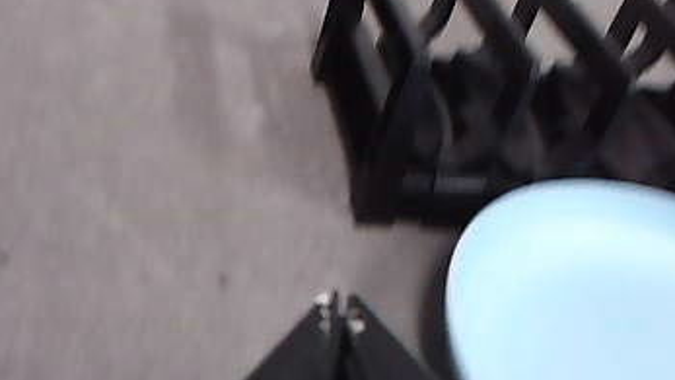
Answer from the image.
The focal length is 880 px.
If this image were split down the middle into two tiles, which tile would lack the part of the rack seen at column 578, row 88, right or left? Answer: left
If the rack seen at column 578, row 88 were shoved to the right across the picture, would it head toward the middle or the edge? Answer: the edge
